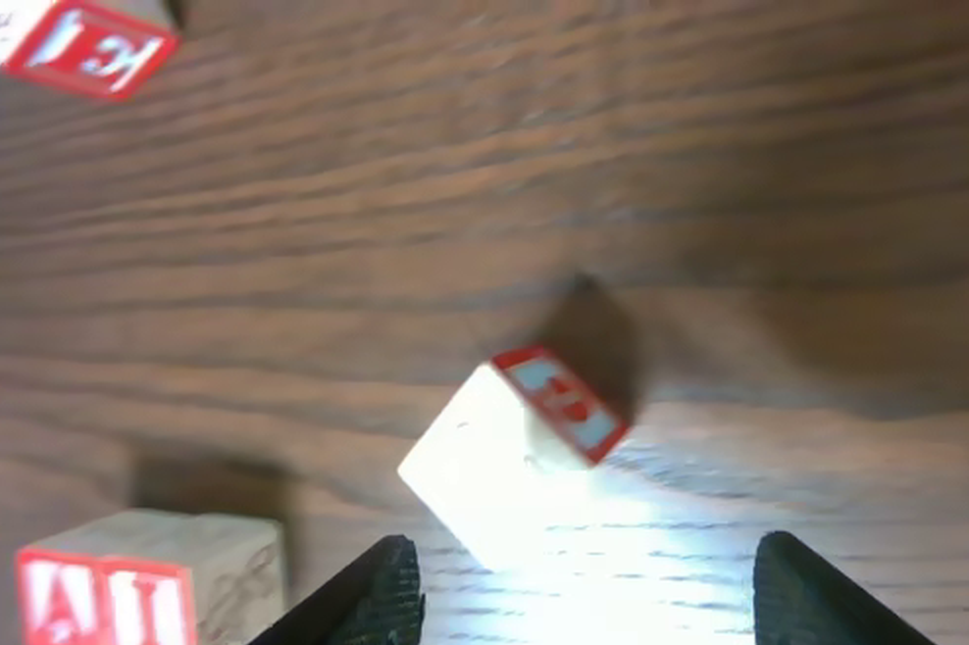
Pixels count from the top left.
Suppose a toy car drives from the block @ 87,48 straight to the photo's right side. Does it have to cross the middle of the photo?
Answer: yes
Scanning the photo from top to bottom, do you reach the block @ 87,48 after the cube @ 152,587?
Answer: no
